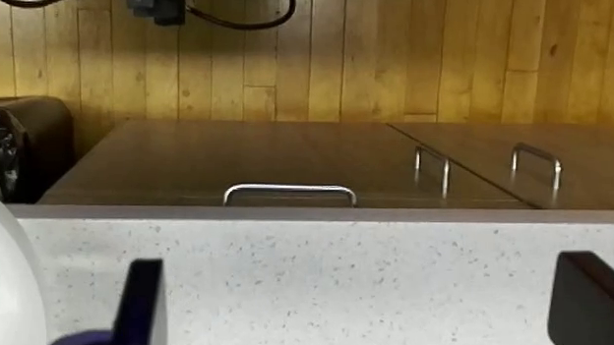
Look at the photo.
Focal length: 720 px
Looking through the camera, the point at (505, 257) is about 46.8 cm away.
The camera sees the lined bin seen at (42, 142) at a depth of 104.0 cm.
The estimated distance from the point at (429, 95) to the lined bin seen at (42, 142) is 67.4 cm.
The point at (171, 2) has a depth from the camera of 48.3 cm.
The point at (429, 95) lies at roughly 131.5 cm from the camera.
Between the point at (33, 78) and the point at (335, 325), the greater distance from the camera belongs to the point at (33, 78).
